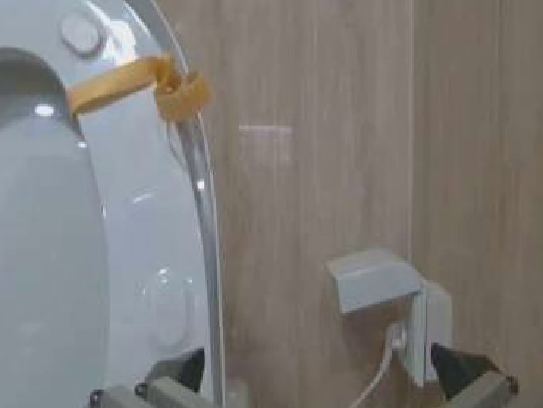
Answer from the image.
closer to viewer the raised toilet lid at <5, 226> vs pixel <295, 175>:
raised toilet lid at <5, 226>
